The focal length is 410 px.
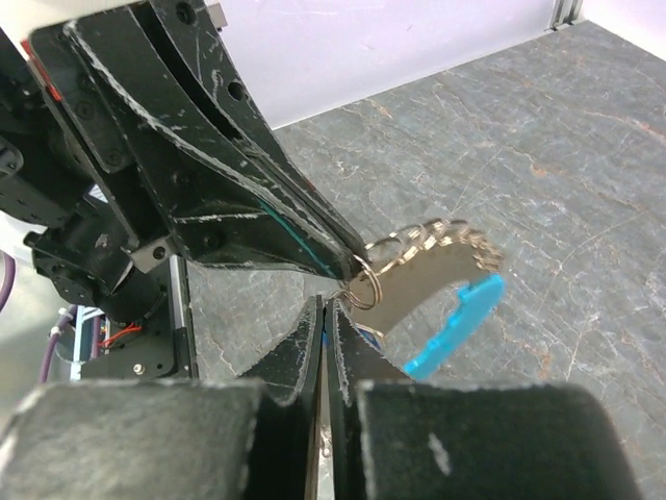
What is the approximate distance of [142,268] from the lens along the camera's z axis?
17.6 centimetres

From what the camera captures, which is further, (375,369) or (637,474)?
(637,474)

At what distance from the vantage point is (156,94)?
0.454 ft

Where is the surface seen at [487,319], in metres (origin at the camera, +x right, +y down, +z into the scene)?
(0.148, 0.065, 0.383)

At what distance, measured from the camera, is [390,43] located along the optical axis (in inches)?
26.02

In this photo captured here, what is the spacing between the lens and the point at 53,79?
134 mm

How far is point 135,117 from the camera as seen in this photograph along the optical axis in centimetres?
14.9

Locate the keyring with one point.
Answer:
(376,289)

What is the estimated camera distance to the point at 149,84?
13.8cm

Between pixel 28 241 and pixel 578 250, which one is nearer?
pixel 28 241

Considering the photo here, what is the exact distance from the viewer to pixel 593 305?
0.37 m

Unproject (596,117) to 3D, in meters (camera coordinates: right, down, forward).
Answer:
(0.340, -0.171, 0.516)

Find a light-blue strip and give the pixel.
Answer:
[458,322]

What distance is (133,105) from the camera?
0.444ft

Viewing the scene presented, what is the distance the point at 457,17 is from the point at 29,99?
658 mm

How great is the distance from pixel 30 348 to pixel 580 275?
0.60 m

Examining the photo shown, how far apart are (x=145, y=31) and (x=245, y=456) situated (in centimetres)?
15.9

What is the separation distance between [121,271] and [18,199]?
137 mm

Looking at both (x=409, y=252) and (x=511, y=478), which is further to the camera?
(x=409, y=252)
